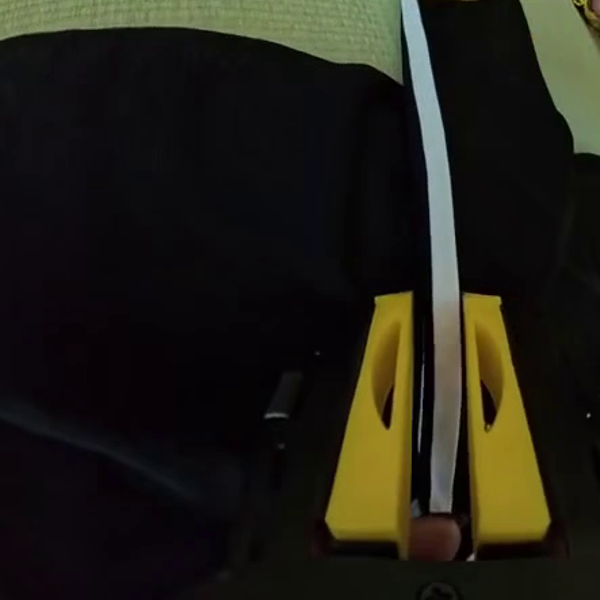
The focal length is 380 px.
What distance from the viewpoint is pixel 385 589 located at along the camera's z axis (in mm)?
47

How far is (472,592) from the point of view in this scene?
42 millimetres

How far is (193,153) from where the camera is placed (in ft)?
0.41

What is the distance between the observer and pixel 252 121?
5.22 inches

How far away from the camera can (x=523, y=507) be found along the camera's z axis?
0.179 ft

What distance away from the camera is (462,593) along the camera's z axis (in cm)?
4.2

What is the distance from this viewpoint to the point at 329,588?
50mm

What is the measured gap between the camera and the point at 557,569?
0.04 metres
